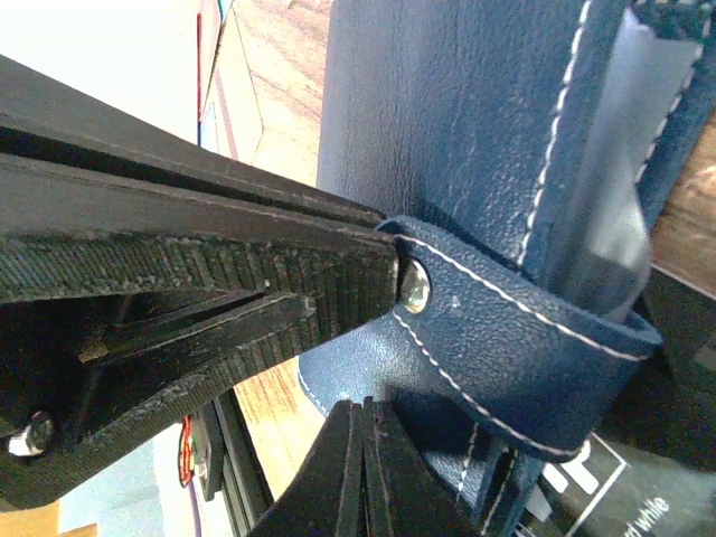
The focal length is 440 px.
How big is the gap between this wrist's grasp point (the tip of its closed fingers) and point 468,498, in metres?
0.027

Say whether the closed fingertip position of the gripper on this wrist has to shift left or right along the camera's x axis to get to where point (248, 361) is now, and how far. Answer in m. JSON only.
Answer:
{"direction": "left", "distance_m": 0.021}

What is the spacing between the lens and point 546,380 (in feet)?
0.189

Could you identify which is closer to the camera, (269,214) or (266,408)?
(269,214)

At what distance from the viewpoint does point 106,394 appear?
8.1 centimetres

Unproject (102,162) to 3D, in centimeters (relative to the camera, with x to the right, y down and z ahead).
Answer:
(-3.7, -1.5, 6.3)

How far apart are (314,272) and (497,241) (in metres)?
0.027

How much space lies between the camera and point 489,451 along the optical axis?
0.230 ft

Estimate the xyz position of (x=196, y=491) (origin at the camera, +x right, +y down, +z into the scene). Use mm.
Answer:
(-147, 205, 398)

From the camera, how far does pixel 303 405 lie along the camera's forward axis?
0.579 ft

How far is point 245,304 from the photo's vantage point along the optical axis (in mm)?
84

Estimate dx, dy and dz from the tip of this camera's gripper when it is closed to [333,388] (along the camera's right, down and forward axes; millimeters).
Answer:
(-7, -5, 12)

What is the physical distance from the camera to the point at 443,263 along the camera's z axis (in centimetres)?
6.7

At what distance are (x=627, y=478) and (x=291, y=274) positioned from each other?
0.196 ft

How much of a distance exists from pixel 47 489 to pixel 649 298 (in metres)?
0.103

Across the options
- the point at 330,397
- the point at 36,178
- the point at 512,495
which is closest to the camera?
the point at 36,178

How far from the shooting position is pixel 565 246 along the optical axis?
5.5 cm

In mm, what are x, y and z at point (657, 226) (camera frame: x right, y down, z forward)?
(42, -6, 60)

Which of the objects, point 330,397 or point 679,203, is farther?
point 330,397

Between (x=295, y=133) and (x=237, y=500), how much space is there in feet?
0.763

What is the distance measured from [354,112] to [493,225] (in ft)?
0.146

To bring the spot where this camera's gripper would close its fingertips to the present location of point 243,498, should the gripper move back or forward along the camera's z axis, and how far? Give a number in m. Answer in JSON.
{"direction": "forward", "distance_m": 0.169}

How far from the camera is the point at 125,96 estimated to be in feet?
1.685

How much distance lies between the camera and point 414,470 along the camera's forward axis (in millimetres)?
63

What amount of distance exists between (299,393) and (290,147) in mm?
99

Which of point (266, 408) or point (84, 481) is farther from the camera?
point (266, 408)

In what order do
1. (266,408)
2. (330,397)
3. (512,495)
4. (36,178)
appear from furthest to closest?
1. (266,408)
2. (330,397)
3. (512,495)
4. (36,178)
